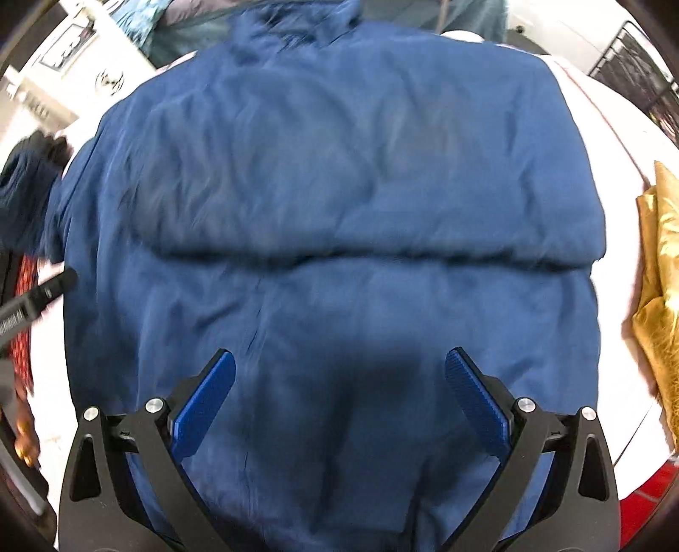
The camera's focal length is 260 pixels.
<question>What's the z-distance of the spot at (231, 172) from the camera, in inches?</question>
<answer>~6.3 inches</answer>
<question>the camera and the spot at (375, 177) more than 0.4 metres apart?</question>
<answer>no</answer>
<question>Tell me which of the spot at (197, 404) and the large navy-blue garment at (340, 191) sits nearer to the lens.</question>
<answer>the spot at (197, 404)</answer>
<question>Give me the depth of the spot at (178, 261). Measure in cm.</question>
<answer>~17.8 centimetres</answer>
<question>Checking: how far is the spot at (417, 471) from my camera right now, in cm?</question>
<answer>~12.2 centimetres</answer>
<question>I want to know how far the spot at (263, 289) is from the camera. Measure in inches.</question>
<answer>~7.0 inches</answer>
